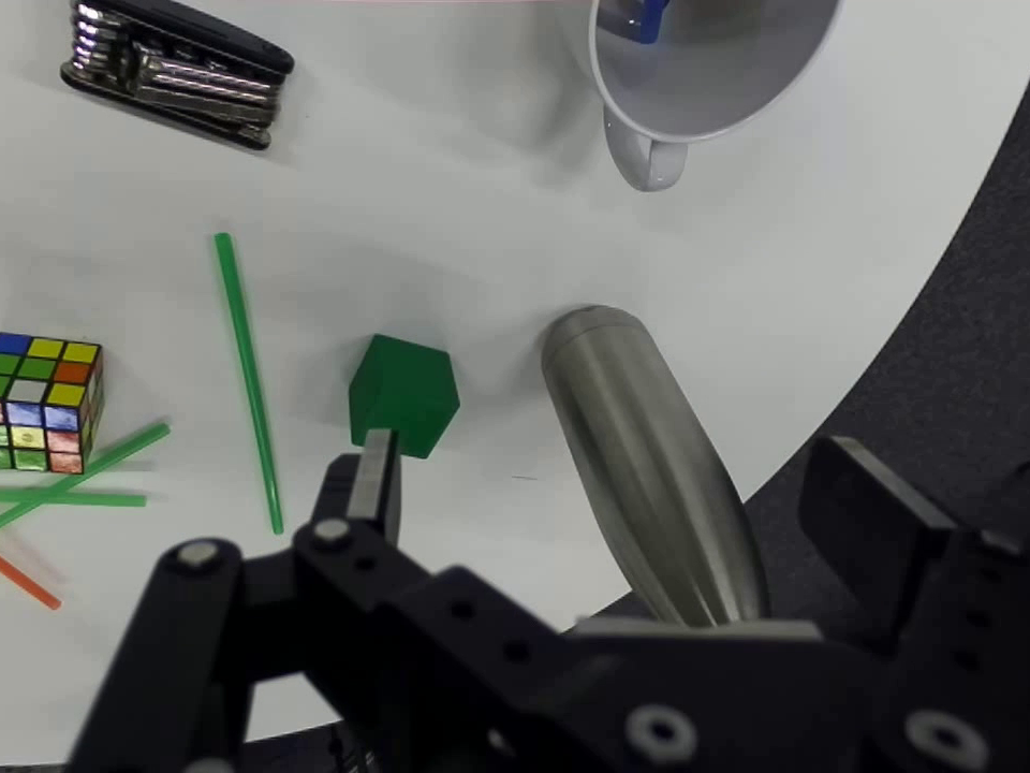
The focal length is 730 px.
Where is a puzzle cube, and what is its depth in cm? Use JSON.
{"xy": [35, 404], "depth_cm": 38.3}
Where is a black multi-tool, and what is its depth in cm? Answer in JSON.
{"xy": [178, 70], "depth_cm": 30.5}
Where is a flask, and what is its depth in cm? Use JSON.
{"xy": [639, 451], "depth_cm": 35.3}
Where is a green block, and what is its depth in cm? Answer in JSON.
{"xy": [407, 393], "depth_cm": 41.3}
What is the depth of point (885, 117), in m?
0.391
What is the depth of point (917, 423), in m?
1.741
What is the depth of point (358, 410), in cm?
43.3
